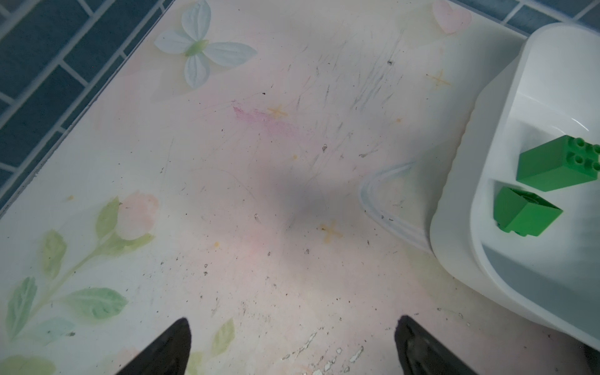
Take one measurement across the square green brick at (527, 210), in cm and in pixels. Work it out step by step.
Real size ≈ 4.3 cm
Endpoints: (521, 235), (532, 193)
Apparent size = √((532 - 521)² + (235 - 193)²) = 43 px
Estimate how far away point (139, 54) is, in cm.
25.1
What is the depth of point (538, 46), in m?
0.201
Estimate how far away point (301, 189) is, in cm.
22.2
